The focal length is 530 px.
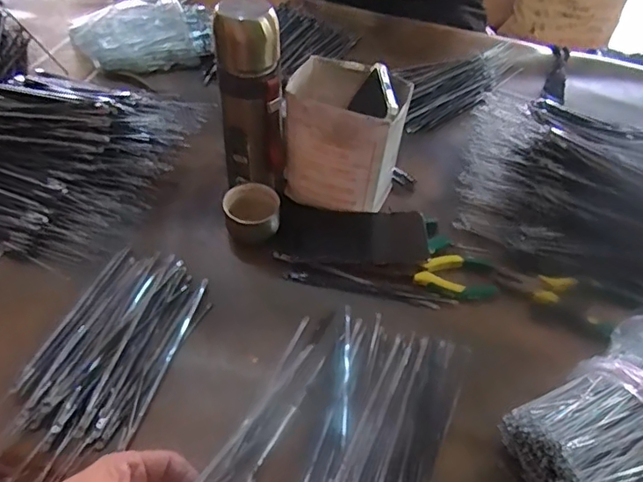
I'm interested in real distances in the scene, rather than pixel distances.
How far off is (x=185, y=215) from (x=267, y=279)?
0.452ft

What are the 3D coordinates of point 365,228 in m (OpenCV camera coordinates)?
(0.053, -0.015, 0.637)

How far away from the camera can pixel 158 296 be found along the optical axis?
55.6cm

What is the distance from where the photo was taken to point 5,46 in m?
0.838

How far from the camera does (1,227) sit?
0.592 meters

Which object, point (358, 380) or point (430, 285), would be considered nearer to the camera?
point (358, 380)

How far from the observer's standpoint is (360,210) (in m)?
0.642

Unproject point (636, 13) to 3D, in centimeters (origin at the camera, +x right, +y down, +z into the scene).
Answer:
(118.4, -85.3, 200.2)

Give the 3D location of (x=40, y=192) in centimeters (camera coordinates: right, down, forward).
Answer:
(-31.9, -5.5, 60.6)

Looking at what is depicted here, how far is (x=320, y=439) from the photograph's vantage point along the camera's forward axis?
1.553 feet

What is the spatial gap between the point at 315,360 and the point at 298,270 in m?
0.115

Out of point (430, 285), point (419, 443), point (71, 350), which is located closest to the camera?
point (419, 443)

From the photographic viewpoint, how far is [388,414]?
48.2 cm

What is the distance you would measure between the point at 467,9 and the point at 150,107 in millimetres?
683

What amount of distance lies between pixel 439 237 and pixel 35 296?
0.458 m

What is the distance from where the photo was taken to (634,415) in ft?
1.384

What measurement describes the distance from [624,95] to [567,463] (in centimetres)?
68.5

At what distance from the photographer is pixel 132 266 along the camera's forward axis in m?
0.597

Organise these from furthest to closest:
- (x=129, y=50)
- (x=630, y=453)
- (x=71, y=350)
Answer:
1. (x=129, y=50)
2. (x=71, y=350)
3. (x=630, y=453)

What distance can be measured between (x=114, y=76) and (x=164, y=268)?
0.400 meters

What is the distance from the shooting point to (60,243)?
59.9 centimetres

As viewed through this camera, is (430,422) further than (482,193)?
No

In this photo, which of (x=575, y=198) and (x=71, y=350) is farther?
(x=575, y=198)
